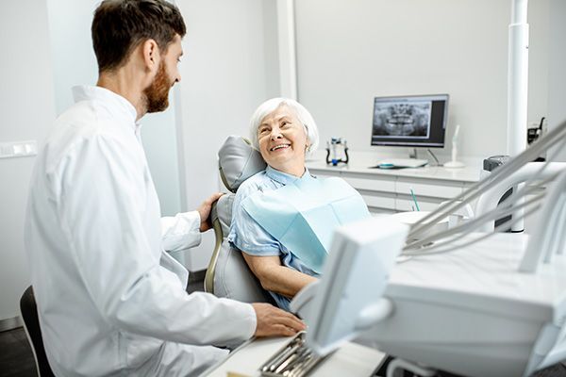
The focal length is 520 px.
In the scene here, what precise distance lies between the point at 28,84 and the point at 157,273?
249 centimetres

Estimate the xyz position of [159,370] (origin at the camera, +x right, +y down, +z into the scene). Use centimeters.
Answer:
(-31, 45, 130)

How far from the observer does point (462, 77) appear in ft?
12.1

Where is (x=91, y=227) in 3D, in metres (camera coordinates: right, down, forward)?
(-0.39, 0.08, 1.08)

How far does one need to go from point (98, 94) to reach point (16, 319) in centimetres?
252

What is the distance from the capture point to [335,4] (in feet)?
14.4

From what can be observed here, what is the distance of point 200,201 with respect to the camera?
13.7ft

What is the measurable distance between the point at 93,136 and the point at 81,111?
0.14m

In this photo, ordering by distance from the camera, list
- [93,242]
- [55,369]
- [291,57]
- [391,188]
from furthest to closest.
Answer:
[291,57] > [391,188] > [55,369] > [93,242]

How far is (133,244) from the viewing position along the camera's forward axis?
3.56ft

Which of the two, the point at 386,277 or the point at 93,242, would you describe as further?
the point at 93,242

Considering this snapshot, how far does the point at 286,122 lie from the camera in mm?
1986

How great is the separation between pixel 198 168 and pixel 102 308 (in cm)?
308

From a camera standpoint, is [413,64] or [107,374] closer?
[107,374]

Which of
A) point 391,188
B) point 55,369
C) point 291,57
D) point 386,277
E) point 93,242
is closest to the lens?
point 386,277

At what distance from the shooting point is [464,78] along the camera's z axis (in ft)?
12.1

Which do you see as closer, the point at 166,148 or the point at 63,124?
the point at 63,124

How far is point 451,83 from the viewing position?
3754mm

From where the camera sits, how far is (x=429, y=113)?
3.73 m

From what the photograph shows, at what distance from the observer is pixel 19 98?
3096 millimetres

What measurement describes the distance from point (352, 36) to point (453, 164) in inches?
56.1

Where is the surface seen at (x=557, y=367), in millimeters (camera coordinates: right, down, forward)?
(1143, 743, 2174)

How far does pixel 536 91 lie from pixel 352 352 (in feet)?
9.41
